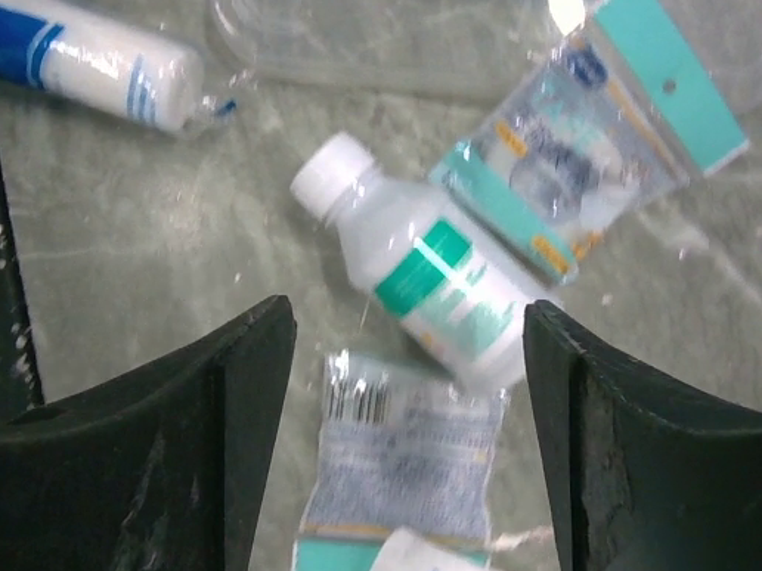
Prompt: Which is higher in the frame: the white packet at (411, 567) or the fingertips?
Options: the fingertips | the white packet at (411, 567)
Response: the fingertips

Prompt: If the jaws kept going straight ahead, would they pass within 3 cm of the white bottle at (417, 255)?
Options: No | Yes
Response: Yes

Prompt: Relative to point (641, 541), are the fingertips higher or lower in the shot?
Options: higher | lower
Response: higher

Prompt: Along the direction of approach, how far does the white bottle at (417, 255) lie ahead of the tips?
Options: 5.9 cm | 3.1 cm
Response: 3.1 cm

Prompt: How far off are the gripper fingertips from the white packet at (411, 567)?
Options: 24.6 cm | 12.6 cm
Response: 12.6 cm

